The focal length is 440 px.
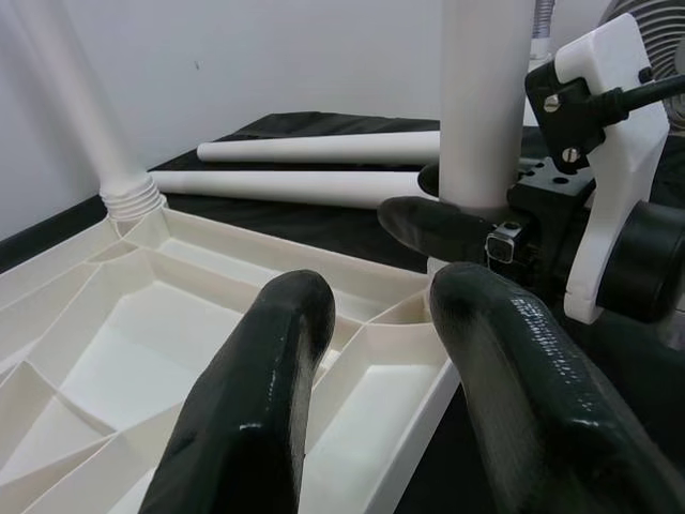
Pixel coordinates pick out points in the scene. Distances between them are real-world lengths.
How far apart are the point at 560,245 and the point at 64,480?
8.58 inches

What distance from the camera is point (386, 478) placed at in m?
0.162

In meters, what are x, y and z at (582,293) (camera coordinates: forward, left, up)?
(0.162, -0.088, -0.014)

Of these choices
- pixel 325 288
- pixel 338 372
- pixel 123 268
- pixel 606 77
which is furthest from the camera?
pixel 123 268

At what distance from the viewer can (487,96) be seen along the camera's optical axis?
7.04 inches

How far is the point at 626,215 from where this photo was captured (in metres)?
0.156

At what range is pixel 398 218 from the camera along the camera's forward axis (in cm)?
22.5

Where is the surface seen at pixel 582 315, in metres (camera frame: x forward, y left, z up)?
(0.166, -0.090, -0.023)

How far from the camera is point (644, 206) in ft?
0.518

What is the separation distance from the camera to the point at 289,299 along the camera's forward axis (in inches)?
3.08

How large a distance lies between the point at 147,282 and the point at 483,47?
0.968 ft

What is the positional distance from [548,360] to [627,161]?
0.114 meters

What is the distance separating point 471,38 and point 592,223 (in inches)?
3.34

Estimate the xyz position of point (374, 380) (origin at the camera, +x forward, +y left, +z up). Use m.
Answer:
(0.228, -0.015, -0.065)

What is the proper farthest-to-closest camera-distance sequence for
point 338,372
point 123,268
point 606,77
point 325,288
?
1. point 123,268
2. point 338,372
3. point 606,77
4. point 325,288

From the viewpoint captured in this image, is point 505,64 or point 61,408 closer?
point 505,64

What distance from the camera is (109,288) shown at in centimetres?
32.5

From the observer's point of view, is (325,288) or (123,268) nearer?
(325,288)

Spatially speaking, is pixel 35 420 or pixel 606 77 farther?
pixel 35 420

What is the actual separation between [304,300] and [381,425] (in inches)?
5.76

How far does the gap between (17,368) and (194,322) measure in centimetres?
10.2

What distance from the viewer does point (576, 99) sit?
0.464ft

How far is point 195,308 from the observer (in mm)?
309
